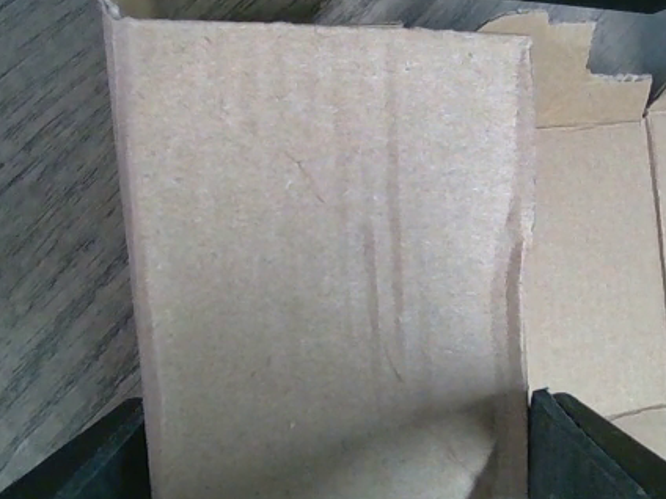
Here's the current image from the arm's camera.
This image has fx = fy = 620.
depth check: the spot at <602, 234> beyond the spot at <115, 446>? Yes or no?
=> Yes.
Distance of the spot at <204, 30> from the lens? Roughly is fine. Reply in plain English.
=> The picture puts the spot at <204, 30> at a depth of 7 cm.
Quick sanity check: the spot at <635, 132> more than 10 cm out from the camera? Yes or no?
=> Yes.
What's the additional depth of the spot at <18, 386> compared with the spot at <409, 289>? Roughly is fine. Reply in plain English.
=> Compared with the spot at <409, 289>, the spot at <18, 386> is farther from the lens by 8 cm.
From the camera's point of view, is the spot at <369, 54> more than 5 cm away? Yes or no?
=> Yes.
